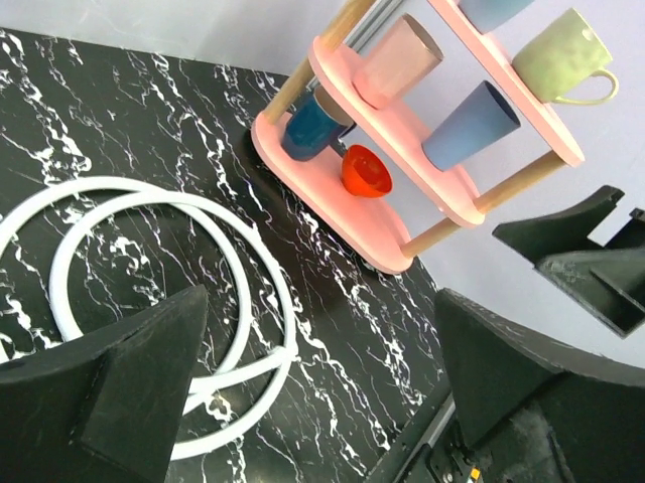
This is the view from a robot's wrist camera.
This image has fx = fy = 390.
**the camera and the point at (x=133, y=396) less than 40 millimetres apart? Answer yes or no.**
No

**the camera and the point at (x=585, y=327) less than 2000 millimetres apart? Answer yes or no.**
Yes

**the camera and the point at (x=495, y=412) less than 60 millimetres apart? Answer yes or no.**
No

